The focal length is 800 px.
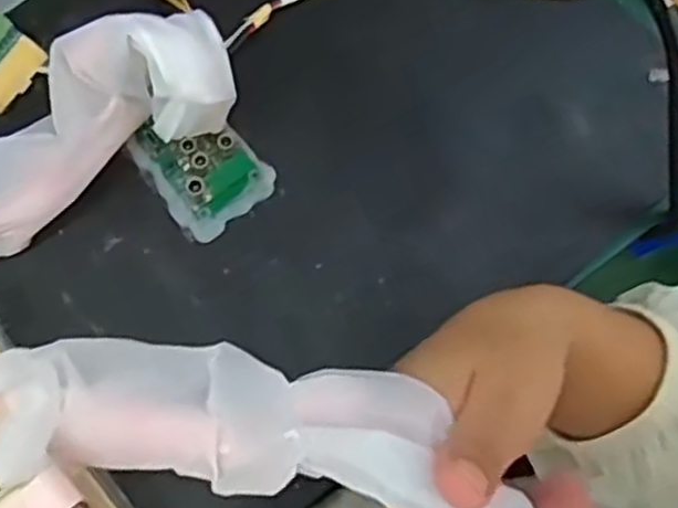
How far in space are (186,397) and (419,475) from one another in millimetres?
87

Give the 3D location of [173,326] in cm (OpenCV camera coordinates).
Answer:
(-8.3, 3.6, 38.7)

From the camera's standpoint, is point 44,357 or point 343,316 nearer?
point 44,357

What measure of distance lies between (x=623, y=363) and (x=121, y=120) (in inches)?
9.62

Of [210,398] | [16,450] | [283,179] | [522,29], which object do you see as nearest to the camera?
[16,450]

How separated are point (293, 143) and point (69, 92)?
12.0cm

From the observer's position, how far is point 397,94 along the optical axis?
1.452 feet

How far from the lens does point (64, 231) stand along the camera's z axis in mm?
389

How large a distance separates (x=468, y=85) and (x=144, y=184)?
18.2cm

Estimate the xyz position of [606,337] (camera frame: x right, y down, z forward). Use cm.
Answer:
(10.6, 3.5, 35.0)

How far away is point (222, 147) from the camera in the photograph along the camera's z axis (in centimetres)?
39.6

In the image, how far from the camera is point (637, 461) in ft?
1.235

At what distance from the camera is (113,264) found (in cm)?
38.9

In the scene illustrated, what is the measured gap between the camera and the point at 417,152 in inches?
17.10

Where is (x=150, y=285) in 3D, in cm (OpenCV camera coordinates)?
(-9.5, 1.6, 39.1)

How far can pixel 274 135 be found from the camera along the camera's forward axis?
0.419 meters

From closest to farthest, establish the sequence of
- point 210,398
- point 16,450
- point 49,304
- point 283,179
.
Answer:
point 16,450, point 210,398, point 49,304, point 283,179

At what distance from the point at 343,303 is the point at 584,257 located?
0.390 ft

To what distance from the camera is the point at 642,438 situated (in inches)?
14.65

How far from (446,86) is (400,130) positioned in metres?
0.037

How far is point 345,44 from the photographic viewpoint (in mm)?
440

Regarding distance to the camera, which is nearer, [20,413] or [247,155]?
[20,413]
